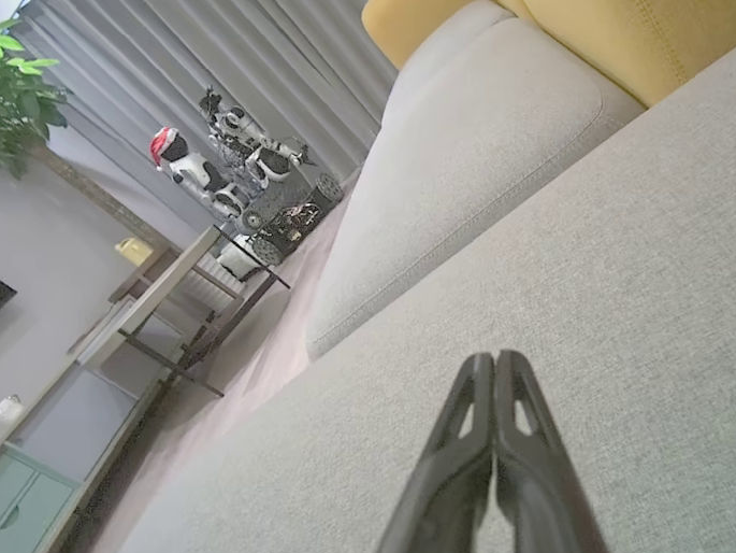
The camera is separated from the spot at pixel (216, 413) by 223 cm.
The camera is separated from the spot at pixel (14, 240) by 329 cm.
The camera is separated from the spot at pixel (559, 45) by 94 cm.
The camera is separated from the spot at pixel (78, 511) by 247 cm.
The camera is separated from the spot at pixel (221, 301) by 369 cm.
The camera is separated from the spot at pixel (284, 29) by 371 cm.
